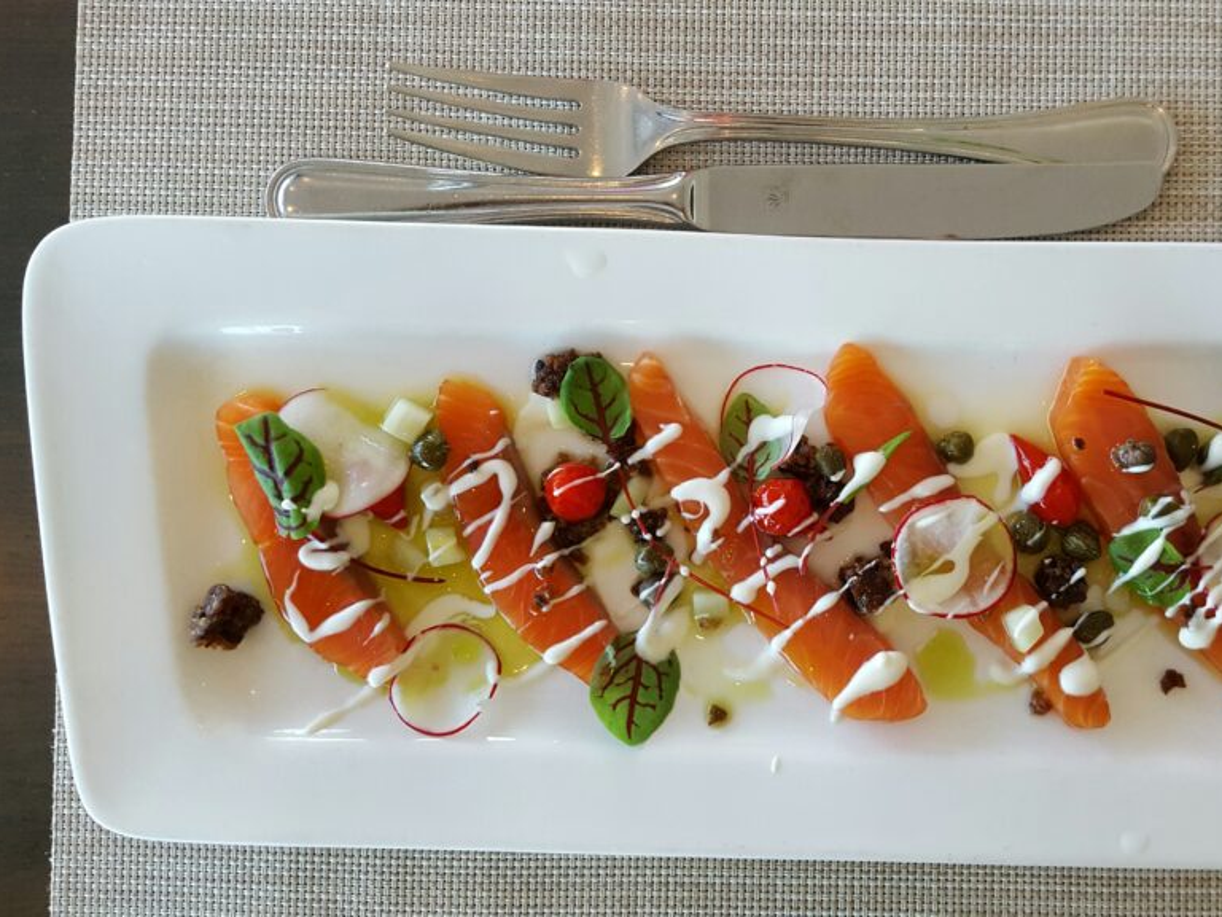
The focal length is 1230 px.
Could you tell me how long the knife at <735, 199> is in the real world? Answer in a sentence.
That's around 21 cm.
How far does the silver fork at <649, 128> extend at its longest? Tell me briefly.
Maybe 19 cm.
In this image, is the knife at <735, 199> narrower than 3 cm? Answer yes or no.
yes
